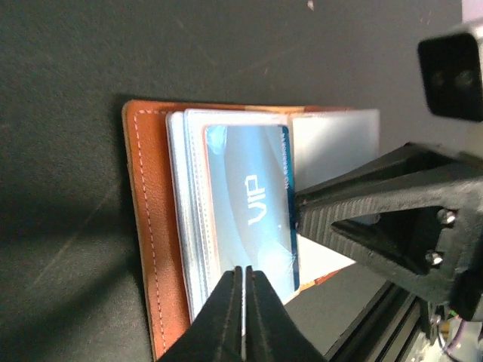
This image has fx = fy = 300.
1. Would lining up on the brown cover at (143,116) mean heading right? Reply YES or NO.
NO
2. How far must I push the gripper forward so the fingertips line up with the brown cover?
2.9cm
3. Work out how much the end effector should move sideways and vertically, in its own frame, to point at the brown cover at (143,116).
left 3.5cm; up 4.8cm
